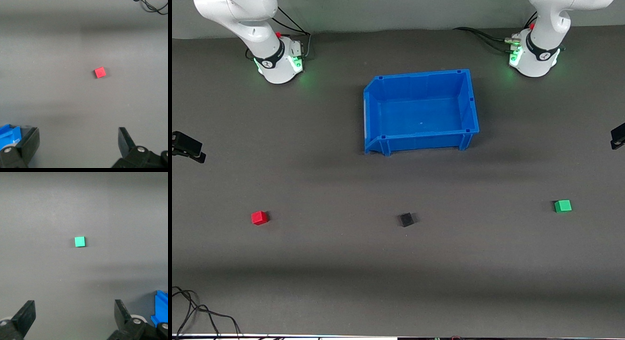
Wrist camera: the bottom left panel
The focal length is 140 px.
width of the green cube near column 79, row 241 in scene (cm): 4.0
